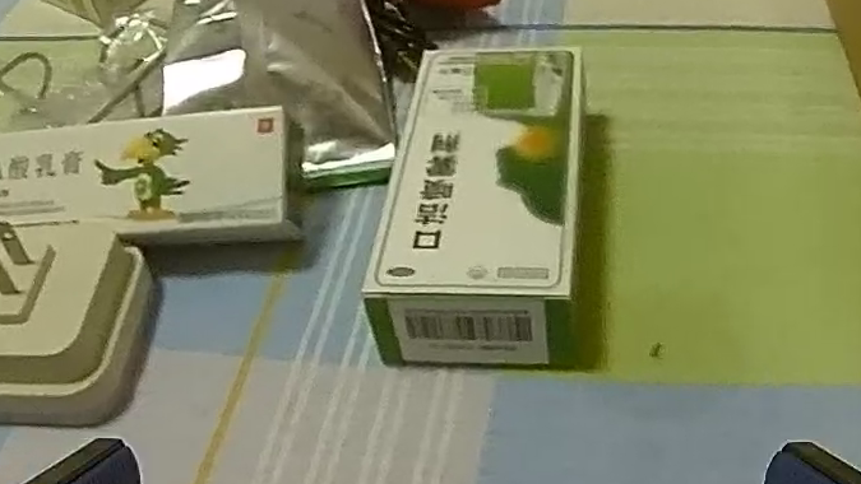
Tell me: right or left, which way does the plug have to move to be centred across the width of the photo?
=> Right
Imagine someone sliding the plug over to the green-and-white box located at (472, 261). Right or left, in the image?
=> Right
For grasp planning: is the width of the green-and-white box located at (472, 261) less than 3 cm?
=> No
